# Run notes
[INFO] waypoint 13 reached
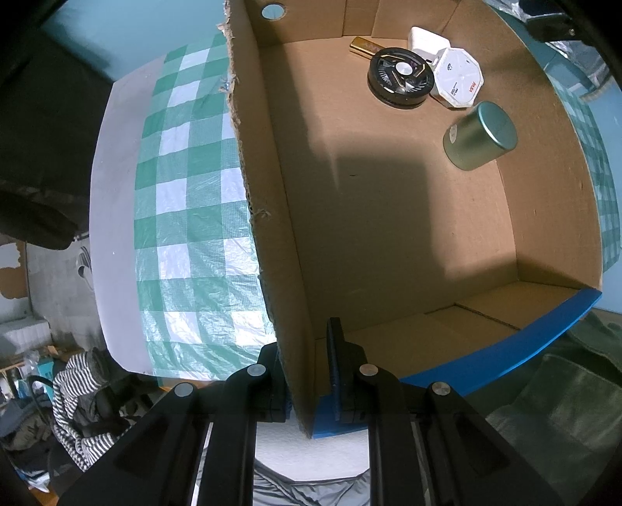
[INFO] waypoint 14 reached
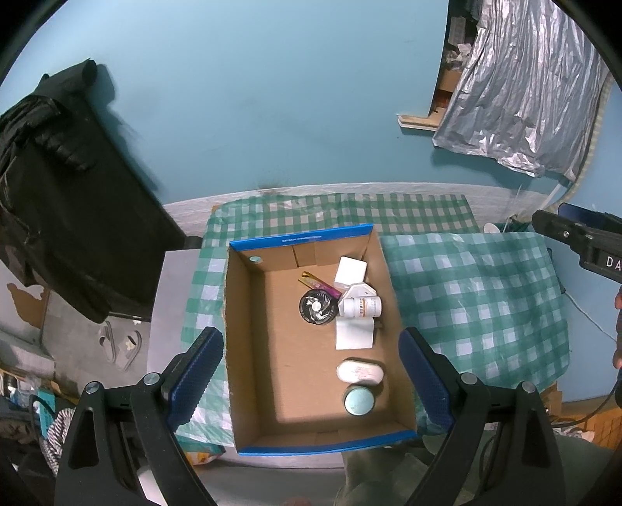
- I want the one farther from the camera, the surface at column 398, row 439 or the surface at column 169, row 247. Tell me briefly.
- The surface at column 169, row 247, I'd say.
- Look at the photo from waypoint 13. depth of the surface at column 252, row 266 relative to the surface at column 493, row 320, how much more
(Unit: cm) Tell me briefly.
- 6.0 centimeters behind.
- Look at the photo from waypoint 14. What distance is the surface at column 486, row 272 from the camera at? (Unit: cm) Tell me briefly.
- 40.6 centimeters from the camera.
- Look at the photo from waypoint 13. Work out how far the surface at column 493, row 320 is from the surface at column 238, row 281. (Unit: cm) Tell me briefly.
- 19.4 centimeters
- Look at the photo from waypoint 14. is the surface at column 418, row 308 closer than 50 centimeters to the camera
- yes
